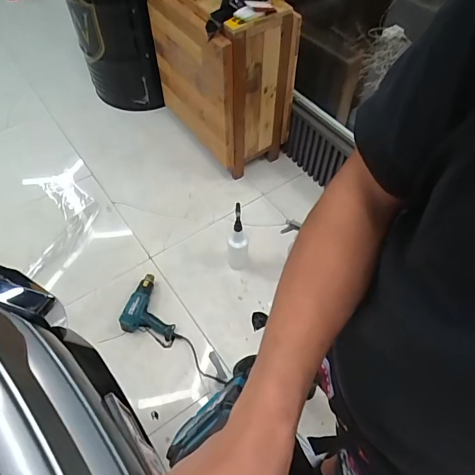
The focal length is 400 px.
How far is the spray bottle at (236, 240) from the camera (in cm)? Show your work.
Edges: (238, 202), (237, 270)
Physical size ≈ 27.3 cm
Size in pixels = √((238 − 237)² + (270 − 202)²) = 68 px
Depth = focal length × physical size ÷ size in pixels = 400 × 27.3 ÷ 68 = 160.6 cm
